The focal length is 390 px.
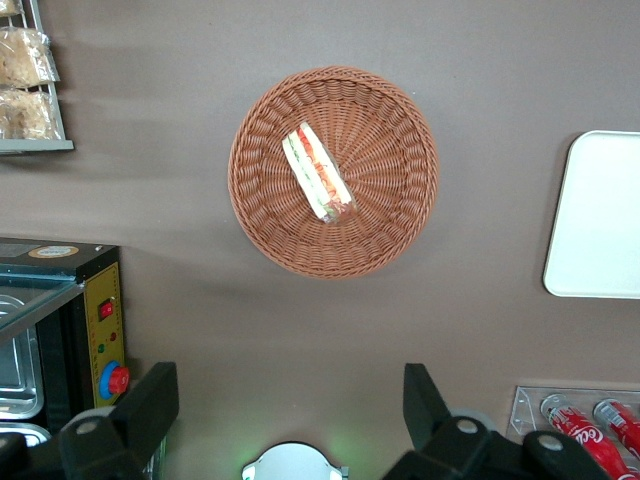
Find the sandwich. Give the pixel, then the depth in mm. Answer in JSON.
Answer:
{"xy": [318, 173], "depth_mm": 498}

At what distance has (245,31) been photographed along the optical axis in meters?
0.541

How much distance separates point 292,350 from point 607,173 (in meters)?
0.578

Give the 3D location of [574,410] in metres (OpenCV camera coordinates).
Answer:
(0.454, 0.298, 0.694)

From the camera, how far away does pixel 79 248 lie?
1.906 feet

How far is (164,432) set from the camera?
0.454 ft

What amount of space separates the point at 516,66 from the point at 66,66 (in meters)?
0.644

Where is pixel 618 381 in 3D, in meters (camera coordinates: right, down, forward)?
(0.532, 0.245, 0.694)

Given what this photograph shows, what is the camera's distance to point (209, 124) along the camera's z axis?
0.572 metres

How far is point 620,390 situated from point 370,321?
1.572 feet

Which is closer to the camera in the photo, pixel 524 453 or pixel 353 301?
pixel 524 453

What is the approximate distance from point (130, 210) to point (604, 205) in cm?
74.5

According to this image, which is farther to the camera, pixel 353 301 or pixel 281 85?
pixel 353 301

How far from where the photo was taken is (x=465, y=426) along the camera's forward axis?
0.103m

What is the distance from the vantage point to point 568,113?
22.64 inches

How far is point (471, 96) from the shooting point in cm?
56.8

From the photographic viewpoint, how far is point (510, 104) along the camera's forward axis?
0.571 meters

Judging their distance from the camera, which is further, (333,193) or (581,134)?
(581,134)
